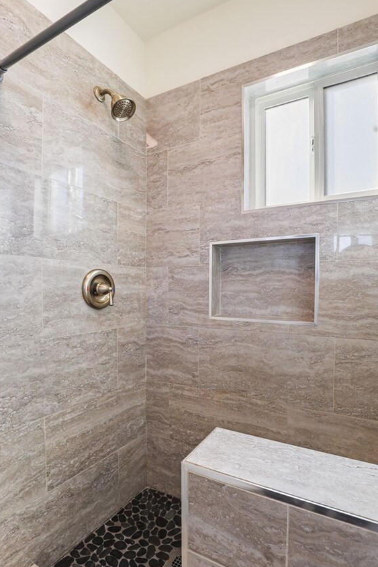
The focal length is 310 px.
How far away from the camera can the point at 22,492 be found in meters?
1.22

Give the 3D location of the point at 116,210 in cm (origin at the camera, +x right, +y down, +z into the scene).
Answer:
(-39, -39, 168)

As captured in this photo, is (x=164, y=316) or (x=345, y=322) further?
(x=164, y=316)

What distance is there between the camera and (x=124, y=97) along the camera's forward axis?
5.32ft

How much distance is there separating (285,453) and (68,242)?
1.20m

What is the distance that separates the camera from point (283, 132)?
1.64 metres

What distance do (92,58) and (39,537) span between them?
2.14 metres

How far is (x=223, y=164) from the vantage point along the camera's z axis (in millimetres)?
1647

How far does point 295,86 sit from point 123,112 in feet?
2.88

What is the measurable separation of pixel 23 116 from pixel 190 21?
1154mm

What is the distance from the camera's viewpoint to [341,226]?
1369 millimetres

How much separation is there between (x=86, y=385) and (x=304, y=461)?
979mm

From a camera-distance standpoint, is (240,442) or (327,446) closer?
(240,442)

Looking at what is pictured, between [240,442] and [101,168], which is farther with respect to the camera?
[101,168]

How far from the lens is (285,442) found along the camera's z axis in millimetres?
1517

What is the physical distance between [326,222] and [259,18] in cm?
108

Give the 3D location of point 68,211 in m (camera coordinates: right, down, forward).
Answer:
(-0.54, -0.33, 1.40)

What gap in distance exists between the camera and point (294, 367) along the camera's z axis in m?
1.48

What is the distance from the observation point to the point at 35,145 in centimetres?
126

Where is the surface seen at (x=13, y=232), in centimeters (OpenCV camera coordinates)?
(-66, -19, 118)

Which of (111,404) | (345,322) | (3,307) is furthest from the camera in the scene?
(111,404)

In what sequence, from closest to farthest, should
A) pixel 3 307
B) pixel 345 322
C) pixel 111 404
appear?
pixel 3 307 → pixel 345 322 → pixel 111 404

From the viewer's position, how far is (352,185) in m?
1.48
